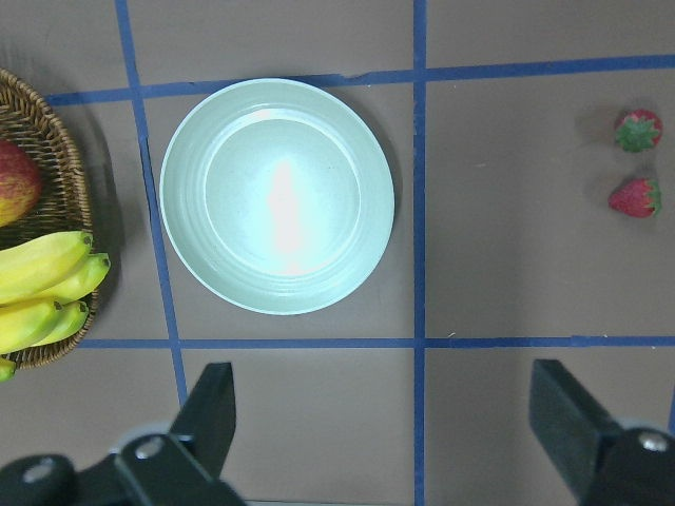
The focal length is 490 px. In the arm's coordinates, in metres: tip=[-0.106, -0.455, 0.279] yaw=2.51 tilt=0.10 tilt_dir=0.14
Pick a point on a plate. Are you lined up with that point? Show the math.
Plate: pixel (277, 189)
Going straight down, the gripper lands at: (388, 214)
Gap right in the image ≈ -0.095 m
Gap up in the image ≈ 0.020 m
Image right, in the arm's axes = (cos(yaw), sin(yaw)) = (cos(2.51), sin(2.51)) = (-0.807, 0.590)
Image up, in the arm's axes = (-sin(yaw), cos(yaw)) = (-0.590, -0.807)
Move = gap right × image right + gap up × image up = -0.095 × (-0.807, 0.590) + 0.020 × (-0.590, -0.807) = (0.065, -0.072) m
New position = tip + move = (-0.106, -0.455) + (0.065, -0.072) = (-0.041, -0.527) m
Length of the move = √(0.065² + (-0.072)²) = 0.097 m
Lined up (within 0.02 m)? 0.097 ≥ 0.02, so no
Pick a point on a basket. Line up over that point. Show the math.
Basket: pixel (29, 121)
Going straight down, the gripper lands at: (388, 214)
Gap right in the image ≈ -0.310 m
Gap up in the image ≈ 0.079 m
Image right, in the arm's axes = (cos(yaw), sin(yaw)) = (cos(2.51), sin(2.51)) = (-0.807, 0.590)
Image up, in the arm's axes = (-sin(yaw), cos(yaw)) = (-0.590, -0.807)
Move = gap right × image right + gap up × image up = -0.310 × (-0.807, 0.590) + 0.079 × (-0.590, -0.807) = (0.204, -0.247) m
New position = tip + move = (-0.106, -0.455) + (0.204, -0.247) = (0.098, -0.702) m
Length of the move = √(0.204² + (-0.247)²) = 0.320 m
Lined up before moving (within 0.02 m)? 0.320 ≥ 0.02, so no
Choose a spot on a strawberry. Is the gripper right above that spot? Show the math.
Strawberry: pixel (636, 199)
Going straight down, the gripper lands at: (388, 214)
Gap right in the image ≈ 0.192 m
Gap up in the image ≈ 0.014 m
Image right, in the arm's axes = (cos(yaw), sin(yaw)) = (cos(2.51), sin(2.51)) = (-0.807, 0.590)
Image up, in the arm's axes = (-sin(yaw), cos(yaw)) = (-0.590, -0.807)
Move = gap right × image right + gap up × image up = 0.192 × (-0.807, 0.590) + 0.014 × (-0.590, -0.807) = (-0.163, 0.102) m
New position = tip + move = (-0.106, -0.455) + (-0.163, 0.102) = (-0.269, -0.353) m
Length of the move = √((-0.163)² + 0.102²) = 0.192 m
Lined up (within 0.02 m)? 0.192 ≥ 0.02, so no
